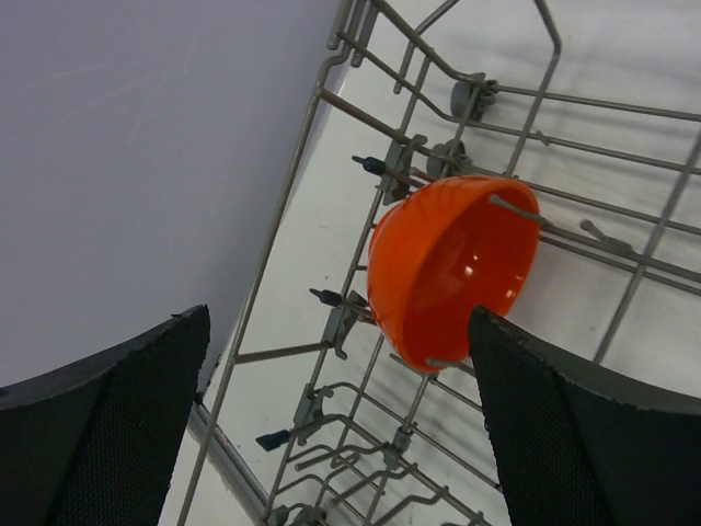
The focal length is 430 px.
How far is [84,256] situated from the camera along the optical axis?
1.162ft

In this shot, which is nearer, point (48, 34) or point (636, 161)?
point (636, 161)

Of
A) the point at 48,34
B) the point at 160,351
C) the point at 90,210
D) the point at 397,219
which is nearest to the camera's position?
the point at 160,351

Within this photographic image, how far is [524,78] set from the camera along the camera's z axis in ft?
0.981

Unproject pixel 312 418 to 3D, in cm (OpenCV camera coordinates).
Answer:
(-3.2, 10.7, 30.1)

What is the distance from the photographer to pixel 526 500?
0.099 meters

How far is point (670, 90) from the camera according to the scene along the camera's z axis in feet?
0.804

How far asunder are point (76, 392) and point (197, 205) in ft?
1.157

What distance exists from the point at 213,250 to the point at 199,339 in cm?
32.6

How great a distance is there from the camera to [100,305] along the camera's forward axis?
1.270 feet

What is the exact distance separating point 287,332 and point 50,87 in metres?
0.272

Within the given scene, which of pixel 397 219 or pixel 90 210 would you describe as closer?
pixel 397 219

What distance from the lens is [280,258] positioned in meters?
0.438

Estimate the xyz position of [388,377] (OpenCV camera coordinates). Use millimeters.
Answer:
(25, 91, 352)

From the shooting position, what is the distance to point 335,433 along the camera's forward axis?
37.5 centimetres

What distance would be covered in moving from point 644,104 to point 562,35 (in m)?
0.074

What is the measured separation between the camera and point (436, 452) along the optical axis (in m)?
0.322

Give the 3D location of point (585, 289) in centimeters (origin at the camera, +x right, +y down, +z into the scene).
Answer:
(14.3, 1.5, 26.6)

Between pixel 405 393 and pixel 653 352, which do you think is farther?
pixel 405 393

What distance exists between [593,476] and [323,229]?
0.347 metres

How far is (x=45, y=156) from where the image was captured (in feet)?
0.977

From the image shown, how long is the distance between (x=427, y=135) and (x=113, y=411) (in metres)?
0.308

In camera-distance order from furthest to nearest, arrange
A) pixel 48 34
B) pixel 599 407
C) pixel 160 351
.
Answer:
pixel 48 34
pixel 160 351
pixel 599 407
